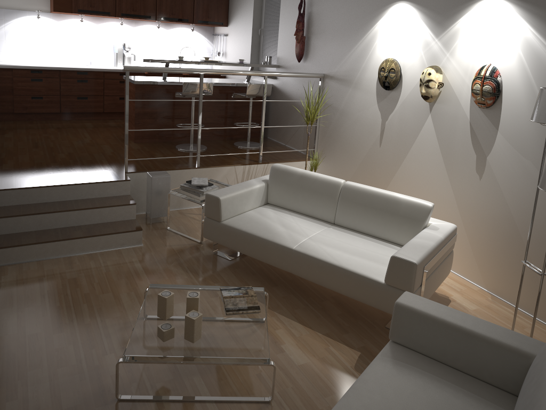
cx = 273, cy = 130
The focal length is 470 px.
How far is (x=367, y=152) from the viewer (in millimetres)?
4923

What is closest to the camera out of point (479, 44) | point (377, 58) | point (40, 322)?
point (40, 322)

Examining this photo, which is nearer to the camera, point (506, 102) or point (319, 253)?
point (319, 253)

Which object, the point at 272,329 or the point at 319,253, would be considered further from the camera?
the point at 319,253

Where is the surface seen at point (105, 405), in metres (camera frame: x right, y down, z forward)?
(-0.82, 1.36, 2.30)

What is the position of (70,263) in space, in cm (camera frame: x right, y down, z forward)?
(-160, 105, 367)

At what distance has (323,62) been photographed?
18.3 ft

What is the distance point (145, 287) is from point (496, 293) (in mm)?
2681

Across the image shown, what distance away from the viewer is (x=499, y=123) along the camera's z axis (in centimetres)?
357

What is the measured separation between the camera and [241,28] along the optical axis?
753 centimetres

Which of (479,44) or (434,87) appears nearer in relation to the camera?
(479,44)

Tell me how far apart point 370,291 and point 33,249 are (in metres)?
2.59

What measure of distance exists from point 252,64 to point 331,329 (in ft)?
13.0

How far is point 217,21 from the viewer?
25.9ft

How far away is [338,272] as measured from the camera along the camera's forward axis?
3.12 metres

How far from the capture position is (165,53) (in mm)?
8210

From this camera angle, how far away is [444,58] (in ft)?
13.1

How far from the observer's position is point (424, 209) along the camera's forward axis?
11.2ft

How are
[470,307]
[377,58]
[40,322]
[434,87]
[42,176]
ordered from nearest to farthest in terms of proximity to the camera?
[40,322]
[470,307]
[434,87]
[42,176]
[377,58]

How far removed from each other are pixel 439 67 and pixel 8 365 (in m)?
3.72

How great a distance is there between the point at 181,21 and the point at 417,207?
5404 mm

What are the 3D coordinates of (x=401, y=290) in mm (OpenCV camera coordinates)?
(794, 988, 2879)

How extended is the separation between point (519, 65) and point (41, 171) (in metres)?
4.26
